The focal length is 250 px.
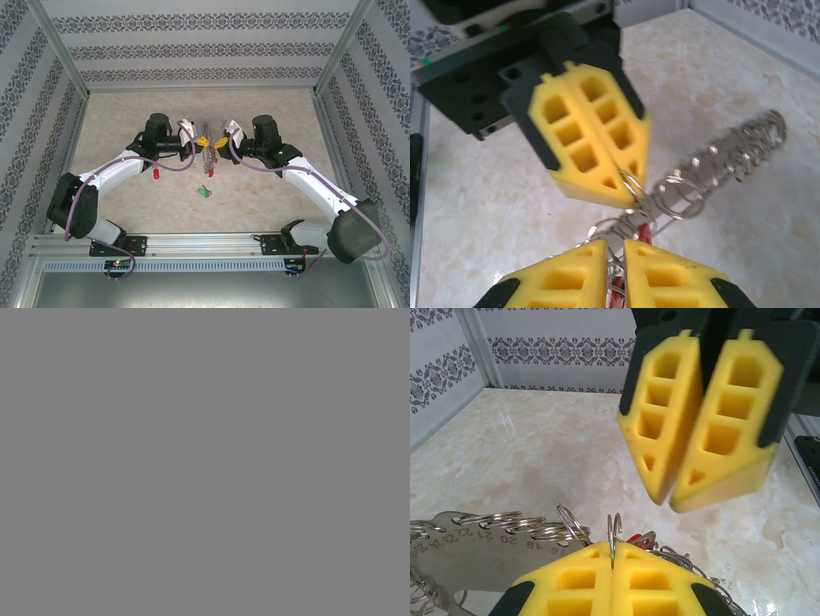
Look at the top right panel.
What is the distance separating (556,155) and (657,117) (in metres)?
0.368

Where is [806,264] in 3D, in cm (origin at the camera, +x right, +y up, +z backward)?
(21.5, -12.0, -28.0)

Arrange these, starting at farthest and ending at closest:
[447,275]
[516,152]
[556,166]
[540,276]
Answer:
[516,152]
[447,275]
[556,166]
[540,276]

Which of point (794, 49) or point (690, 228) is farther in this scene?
point (794, 49)

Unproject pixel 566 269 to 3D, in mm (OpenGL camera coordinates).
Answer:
(-14, -32, -70)

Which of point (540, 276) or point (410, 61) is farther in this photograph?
point (410, 61)

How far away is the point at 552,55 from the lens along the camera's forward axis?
10.8cm

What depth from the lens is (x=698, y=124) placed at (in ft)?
1.406

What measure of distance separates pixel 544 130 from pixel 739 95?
45.4cm

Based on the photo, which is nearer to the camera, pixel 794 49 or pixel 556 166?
pixel 556 166

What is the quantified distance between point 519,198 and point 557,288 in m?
0.329

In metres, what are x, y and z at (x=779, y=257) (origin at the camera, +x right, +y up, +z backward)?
(0.189, -0.116, -0.287)

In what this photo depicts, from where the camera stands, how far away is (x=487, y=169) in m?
0.416

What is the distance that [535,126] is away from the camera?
0.102 m

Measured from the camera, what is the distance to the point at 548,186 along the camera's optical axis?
38.2 centimetres

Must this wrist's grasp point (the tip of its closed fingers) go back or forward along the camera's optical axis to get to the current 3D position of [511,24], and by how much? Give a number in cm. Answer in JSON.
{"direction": "forward", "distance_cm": 2.1}

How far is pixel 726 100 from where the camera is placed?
45.8 cm

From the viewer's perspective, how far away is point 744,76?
1.621 ft

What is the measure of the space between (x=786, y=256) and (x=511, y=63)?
339 millimetres

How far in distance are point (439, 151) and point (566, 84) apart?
1.510 feet

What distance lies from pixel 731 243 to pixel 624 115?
0.265m

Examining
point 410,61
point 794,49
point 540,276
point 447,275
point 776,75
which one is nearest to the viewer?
point 540,276

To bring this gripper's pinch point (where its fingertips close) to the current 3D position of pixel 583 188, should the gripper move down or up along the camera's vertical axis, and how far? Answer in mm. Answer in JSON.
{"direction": "up", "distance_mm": 22}

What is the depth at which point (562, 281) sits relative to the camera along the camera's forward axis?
72mm

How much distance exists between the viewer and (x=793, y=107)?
1.410 feet

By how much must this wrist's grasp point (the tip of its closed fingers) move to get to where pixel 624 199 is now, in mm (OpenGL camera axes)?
(4, 17, -15)

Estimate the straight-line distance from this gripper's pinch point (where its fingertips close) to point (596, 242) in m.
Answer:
0.013
